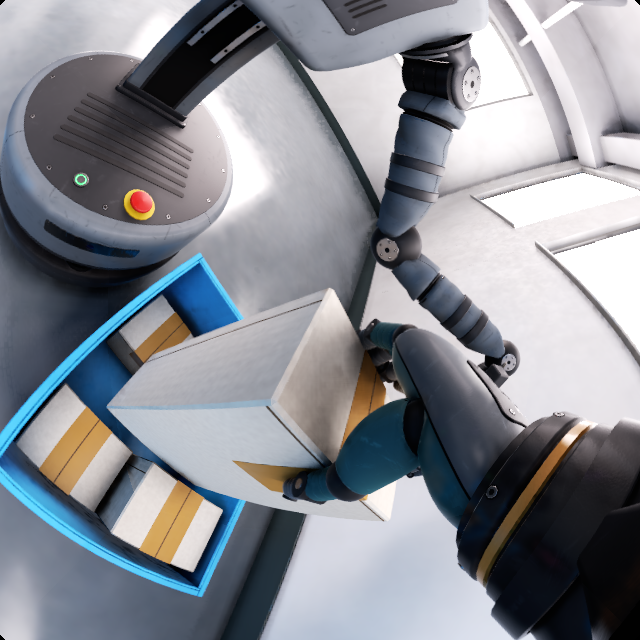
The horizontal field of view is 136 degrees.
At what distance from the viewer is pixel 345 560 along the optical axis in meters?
0.408

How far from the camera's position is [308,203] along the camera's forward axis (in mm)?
1292

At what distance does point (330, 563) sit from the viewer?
0.413 m

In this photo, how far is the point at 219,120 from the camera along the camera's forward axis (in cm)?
79.6

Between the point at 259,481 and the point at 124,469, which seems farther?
the point at 124,469

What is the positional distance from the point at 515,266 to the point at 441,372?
1180 millimetres

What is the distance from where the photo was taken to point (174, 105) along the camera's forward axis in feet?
1.009

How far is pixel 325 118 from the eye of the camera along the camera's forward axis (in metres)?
2.340

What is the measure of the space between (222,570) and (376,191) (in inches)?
123.83

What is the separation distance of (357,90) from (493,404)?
3.149 m

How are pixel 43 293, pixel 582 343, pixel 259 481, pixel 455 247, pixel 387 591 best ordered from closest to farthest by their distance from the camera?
pixel 259 481 < pixel 43 293 < pixel 387 591 < pixel 582 343 < pixel 455 247

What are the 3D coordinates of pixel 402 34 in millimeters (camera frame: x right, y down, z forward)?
(82, -284, 151)

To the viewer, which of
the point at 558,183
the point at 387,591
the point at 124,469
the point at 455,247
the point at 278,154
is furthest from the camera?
the point at 558,183

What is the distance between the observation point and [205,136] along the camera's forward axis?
40.4cm

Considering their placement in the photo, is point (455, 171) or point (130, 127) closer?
point (130, 127)

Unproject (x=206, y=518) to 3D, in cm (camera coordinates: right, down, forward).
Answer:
(-15.2, 26.6, 27.2)

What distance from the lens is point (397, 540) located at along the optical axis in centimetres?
40.4

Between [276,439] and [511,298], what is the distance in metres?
0.998

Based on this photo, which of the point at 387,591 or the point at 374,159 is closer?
the point at 387,591

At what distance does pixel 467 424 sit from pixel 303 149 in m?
1.788

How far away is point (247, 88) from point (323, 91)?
1677mm

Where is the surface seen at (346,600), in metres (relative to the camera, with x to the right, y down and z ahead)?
(0.052, 0.550, 0.324)

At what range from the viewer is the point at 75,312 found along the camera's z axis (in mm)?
331
